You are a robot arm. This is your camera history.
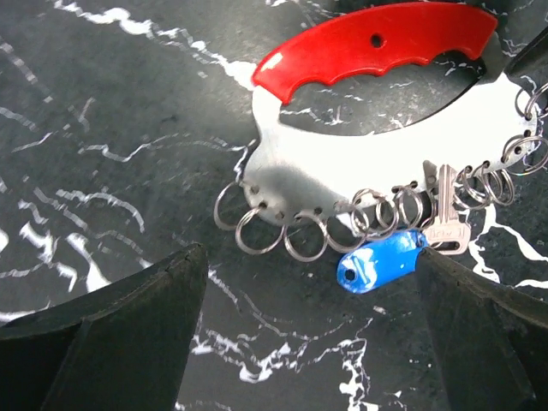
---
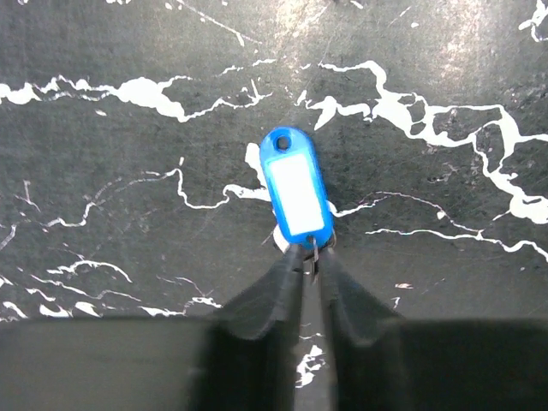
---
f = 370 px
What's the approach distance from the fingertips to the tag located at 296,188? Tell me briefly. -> 1.4 cm or so.
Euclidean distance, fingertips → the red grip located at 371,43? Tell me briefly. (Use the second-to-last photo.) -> approx 9.9 cm
